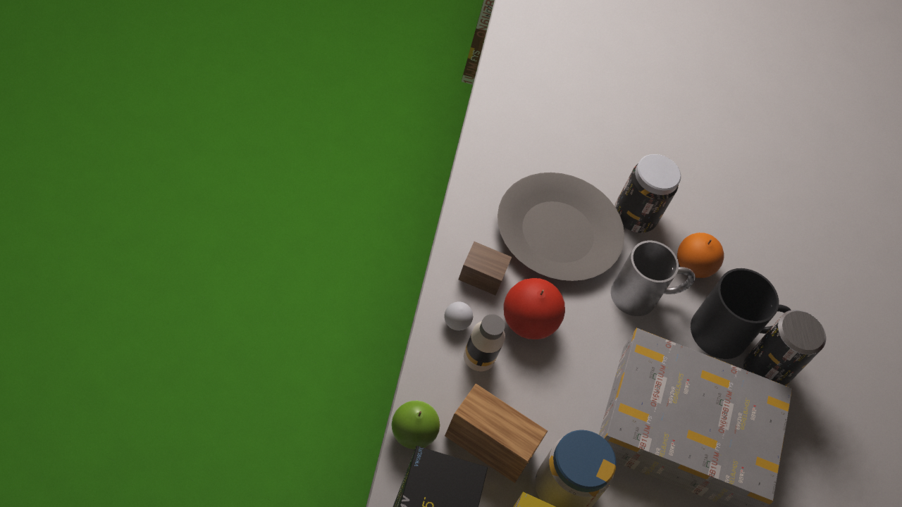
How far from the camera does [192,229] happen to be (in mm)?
2601

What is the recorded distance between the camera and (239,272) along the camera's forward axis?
2562 millimetres

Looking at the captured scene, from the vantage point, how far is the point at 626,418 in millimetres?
1388

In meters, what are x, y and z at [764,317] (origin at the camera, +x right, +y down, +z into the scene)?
(0.428, 0.087, 1.503)

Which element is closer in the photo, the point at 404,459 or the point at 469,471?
the point at 469,471

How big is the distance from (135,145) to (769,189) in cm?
161.6

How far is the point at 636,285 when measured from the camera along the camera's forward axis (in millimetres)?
1489

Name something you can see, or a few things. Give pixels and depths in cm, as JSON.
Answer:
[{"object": "can", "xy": [786, 347], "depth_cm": 142.2}]

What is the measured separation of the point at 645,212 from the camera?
157.6 centimetres

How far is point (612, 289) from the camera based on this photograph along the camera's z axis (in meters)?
1.555

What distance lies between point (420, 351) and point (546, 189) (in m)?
0.335

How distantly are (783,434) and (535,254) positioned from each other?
0.412m

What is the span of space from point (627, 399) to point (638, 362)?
0.057 metres

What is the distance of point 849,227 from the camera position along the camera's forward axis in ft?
5.594

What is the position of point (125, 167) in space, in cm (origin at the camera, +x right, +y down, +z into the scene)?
(-78.8, -20.9, 266.2)

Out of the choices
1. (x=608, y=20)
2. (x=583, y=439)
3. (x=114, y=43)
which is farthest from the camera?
(x=114, y=43)

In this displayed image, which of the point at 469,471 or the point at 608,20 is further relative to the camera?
the point at 608,20

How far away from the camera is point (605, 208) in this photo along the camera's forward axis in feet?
5.308
